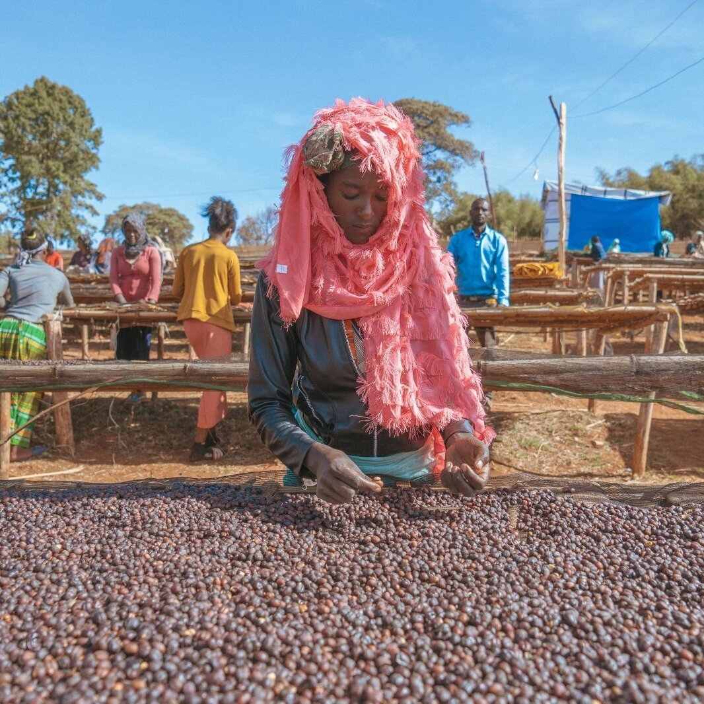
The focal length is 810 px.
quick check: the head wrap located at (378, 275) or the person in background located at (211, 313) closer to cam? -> head wrap
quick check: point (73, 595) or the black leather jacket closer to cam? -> point (73, 595)
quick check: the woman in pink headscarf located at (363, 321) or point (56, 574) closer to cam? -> point (56, 574)
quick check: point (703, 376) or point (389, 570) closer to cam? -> point (389, 570)
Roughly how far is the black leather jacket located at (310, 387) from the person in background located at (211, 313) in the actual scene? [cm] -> 245
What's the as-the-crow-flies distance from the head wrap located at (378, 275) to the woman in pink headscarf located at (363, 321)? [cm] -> 11
